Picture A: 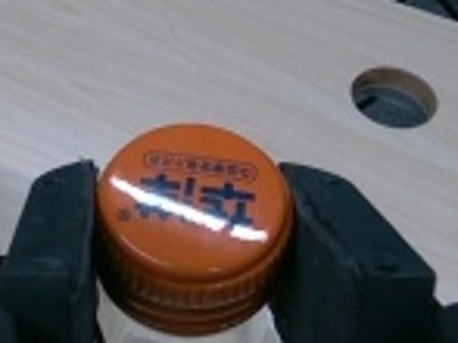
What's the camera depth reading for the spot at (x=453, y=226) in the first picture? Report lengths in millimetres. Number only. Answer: 369
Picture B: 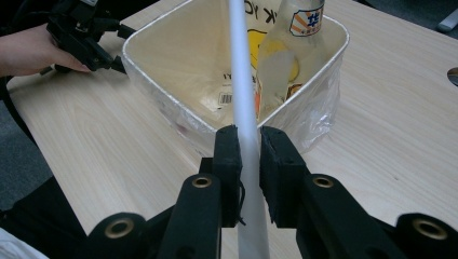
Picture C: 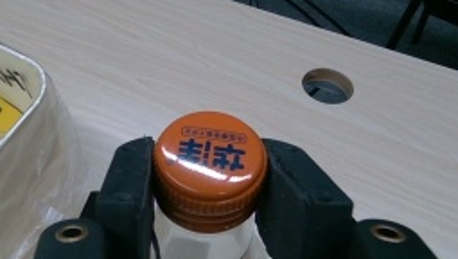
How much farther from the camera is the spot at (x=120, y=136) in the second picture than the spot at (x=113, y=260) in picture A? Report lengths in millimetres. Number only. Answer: 243
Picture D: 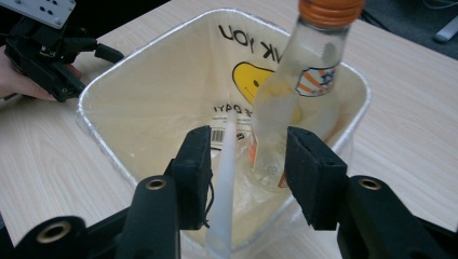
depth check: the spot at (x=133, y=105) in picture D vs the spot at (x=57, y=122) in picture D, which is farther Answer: spot at (x=57, y=122) in picture D
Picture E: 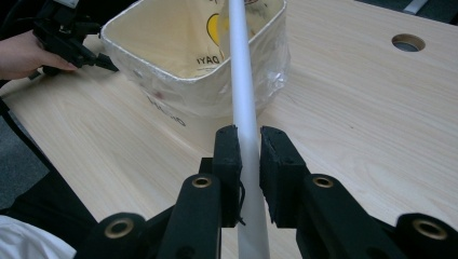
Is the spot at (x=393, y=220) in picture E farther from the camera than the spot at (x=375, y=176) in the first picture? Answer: No
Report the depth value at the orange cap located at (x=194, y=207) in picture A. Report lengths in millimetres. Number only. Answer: 91
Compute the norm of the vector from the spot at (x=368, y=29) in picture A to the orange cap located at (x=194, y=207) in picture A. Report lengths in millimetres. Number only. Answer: 388
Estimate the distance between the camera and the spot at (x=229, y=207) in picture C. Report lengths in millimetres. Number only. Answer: 86
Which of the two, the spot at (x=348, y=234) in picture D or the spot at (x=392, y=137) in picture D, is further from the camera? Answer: spot at (x=392, y=137) in picture D
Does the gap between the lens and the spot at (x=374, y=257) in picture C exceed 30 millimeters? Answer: Yes
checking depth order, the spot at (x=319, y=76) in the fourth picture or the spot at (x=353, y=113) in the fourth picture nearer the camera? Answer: spot at (x=319, y=76) in the fourth picture
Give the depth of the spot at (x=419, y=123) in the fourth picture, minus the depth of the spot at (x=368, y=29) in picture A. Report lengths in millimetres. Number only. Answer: -150
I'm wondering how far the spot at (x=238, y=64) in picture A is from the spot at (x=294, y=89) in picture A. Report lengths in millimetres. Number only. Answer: 38
